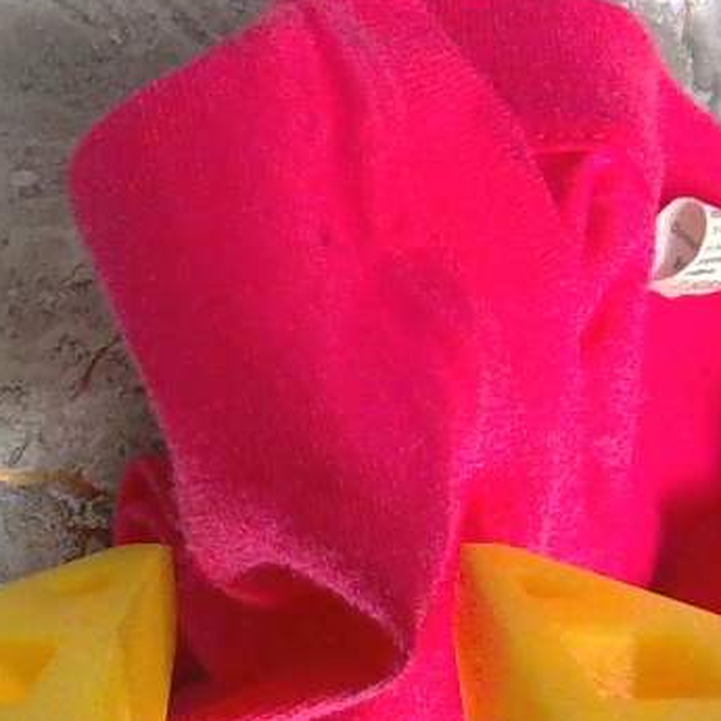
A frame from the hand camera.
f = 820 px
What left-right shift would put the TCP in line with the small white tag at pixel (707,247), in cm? Right by 6.4cm
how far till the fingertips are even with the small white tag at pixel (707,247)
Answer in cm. ~5.5cm
